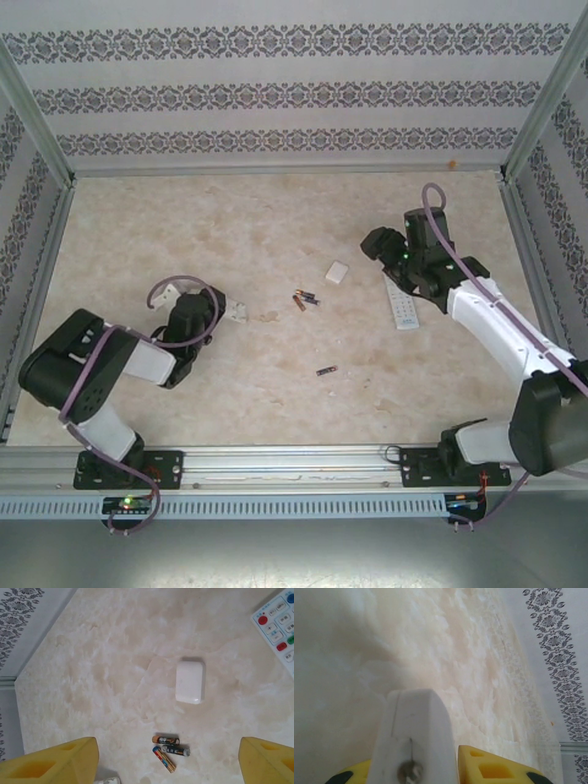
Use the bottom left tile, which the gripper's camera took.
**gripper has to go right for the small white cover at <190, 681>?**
Yes

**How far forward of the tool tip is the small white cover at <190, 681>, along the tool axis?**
0.161 metres

